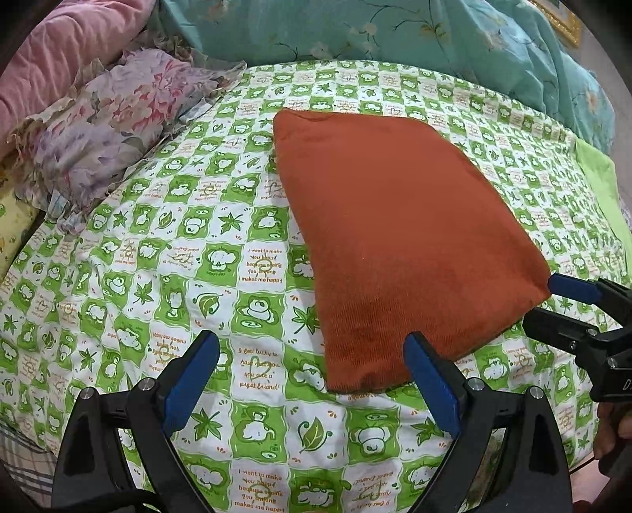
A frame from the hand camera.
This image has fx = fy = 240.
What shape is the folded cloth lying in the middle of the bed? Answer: It is roughly rectangular with rounded corners.
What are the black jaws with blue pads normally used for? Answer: Gripping and picking up objects
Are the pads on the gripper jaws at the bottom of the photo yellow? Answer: No, the pads on those jaws are dark blue.
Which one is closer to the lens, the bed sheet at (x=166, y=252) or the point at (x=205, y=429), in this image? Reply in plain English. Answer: The point at (x=205, y=429) is nearer.
